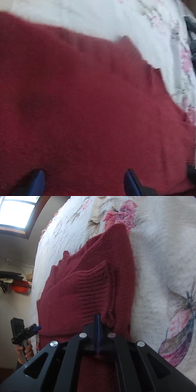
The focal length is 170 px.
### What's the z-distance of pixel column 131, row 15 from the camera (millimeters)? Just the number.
367

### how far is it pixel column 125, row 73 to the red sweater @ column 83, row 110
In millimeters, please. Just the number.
97

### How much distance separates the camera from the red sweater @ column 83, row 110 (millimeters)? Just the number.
136

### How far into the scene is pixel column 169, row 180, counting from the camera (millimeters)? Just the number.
223

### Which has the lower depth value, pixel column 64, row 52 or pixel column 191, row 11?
pixel column 64, row 52

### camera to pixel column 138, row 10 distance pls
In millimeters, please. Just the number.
427

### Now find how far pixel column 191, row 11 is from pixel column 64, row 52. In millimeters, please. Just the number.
1963

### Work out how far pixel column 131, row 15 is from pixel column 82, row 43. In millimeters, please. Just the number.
252

